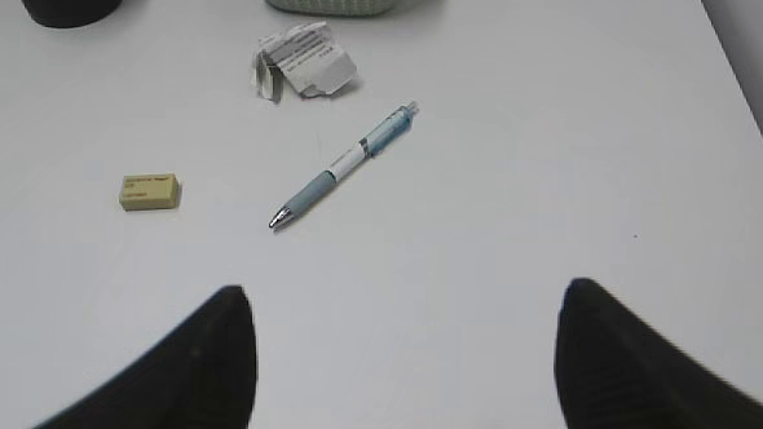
1. Which vertical edge of the picture, right or left, is nearest to the eraser?
left
2. Is the eraser lost if only the right half of the frame is kept?
yes
